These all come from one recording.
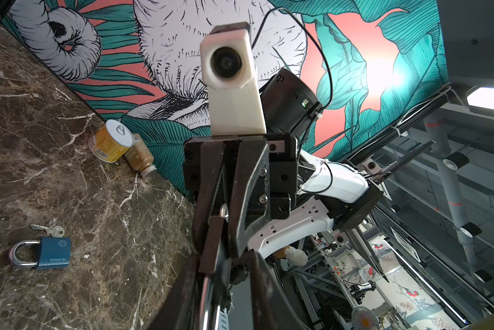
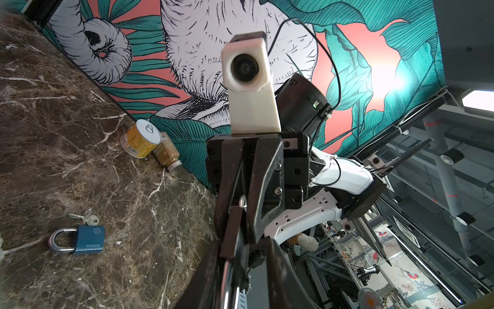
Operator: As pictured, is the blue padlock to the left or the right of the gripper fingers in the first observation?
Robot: Left.
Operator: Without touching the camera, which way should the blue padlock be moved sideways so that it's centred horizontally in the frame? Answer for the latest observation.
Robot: Right.
